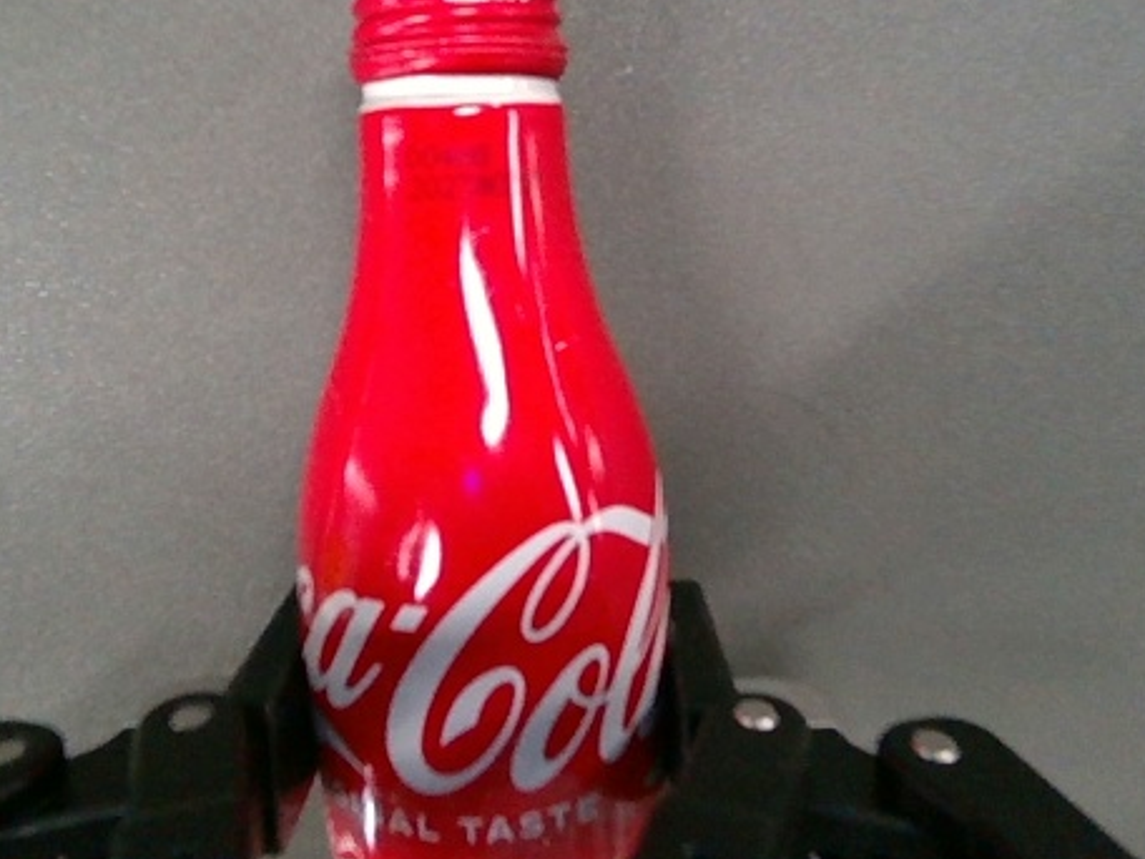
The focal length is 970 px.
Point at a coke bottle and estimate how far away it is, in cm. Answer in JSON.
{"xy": [480, 581], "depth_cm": 10.7}
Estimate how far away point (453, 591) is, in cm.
10.7
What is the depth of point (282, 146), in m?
0.154
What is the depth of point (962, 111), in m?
0.157
